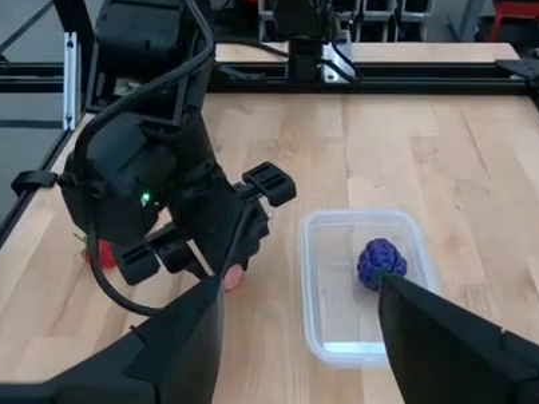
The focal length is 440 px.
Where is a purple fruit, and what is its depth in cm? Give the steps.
Position in the image: (383, 262)
Edge pixels: (357, 275), (398, 252)
Apparent span = √((398 − 357)² + (275 − 252)²) = 47 px
Real span ≈ 4.7 cm
Distance from the camera = focal length × real span / apparent span = 440 × 4.7 / 47 = 44.0 cm
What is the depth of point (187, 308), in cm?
8.5
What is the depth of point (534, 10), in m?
2.316
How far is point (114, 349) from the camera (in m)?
0.067
